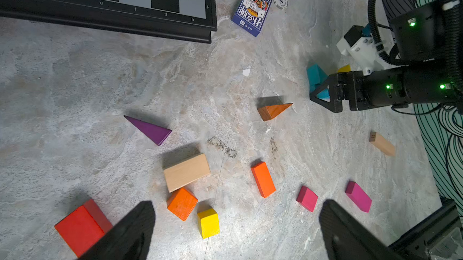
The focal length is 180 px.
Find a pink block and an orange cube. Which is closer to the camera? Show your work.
Pink block: pixel (307, 198), depth ≈ 33.1 cm
Orange cube: pixel (182, 204), depth ≈ 23.6 cm
Comparison: 23.6 < 33.1
Closer: orange cube
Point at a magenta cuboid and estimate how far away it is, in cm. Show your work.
Pixel: (357, 196)
Opposite edges: (347, 184), (369, 208)
Apparent size = √((369 − 347)² + (208 − 184)²) = 33 px
Actual size ≈ 6.8 cm
Distance = focal length × actual size ÷ apparent size = 180 × 6.8 ÷ 33 = 37.1 cm
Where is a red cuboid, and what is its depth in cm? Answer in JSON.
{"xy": [82, 228], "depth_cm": 19.5}
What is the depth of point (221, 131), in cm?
30.4
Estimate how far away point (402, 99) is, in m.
0.276
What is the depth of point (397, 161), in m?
0.469
